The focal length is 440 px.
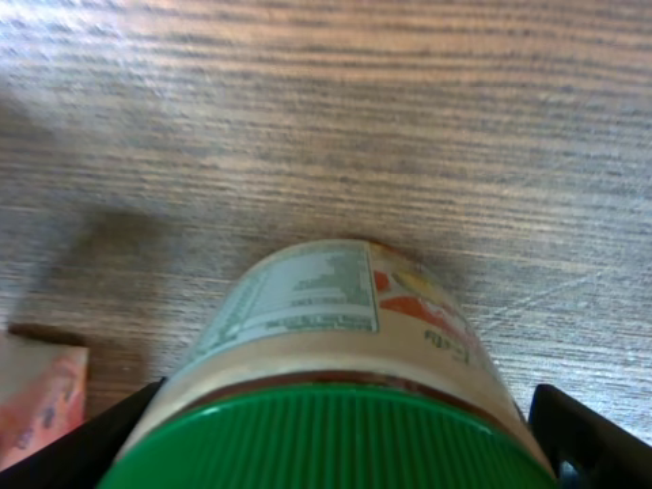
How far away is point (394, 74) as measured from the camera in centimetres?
9.8

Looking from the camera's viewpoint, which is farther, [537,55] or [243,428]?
[537,55]

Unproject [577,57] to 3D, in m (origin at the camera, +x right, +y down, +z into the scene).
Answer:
(0.056, -0.042, 0.095)

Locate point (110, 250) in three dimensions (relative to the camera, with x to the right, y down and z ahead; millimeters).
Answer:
(-54, 2, 114)

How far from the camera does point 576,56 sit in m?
0.09

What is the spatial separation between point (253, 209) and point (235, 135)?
0.059ft

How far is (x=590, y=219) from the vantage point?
0.10 metres

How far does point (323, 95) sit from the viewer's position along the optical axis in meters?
0.10

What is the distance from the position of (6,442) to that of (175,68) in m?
0.09

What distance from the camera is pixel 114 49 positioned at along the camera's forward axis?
99mm

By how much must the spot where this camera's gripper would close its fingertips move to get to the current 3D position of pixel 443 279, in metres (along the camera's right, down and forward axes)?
(0.025, -0.026, 0.017)

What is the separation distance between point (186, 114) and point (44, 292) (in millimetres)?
61

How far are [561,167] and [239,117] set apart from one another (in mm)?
77

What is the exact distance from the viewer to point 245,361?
0.218 ft

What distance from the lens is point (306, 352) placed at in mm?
65

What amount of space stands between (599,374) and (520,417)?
6.4 centimetres

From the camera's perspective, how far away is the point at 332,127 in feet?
0.33

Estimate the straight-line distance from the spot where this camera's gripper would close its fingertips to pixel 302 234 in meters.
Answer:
0.04

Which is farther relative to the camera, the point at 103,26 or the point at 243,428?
the point at 103,26

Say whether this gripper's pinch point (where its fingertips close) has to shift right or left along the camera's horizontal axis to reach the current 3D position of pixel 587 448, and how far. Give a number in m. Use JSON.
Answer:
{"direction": "right", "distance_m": 0.037}

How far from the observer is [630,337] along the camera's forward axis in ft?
0.37

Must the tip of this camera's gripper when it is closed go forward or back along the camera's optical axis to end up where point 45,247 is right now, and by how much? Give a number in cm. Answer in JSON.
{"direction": "forward", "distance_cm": 1.9}

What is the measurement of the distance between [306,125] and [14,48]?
6.6 centimetres

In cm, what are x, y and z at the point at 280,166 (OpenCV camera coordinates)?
(-1.1, -1.8, 10.5)

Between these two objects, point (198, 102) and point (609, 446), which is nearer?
point (609, 446)
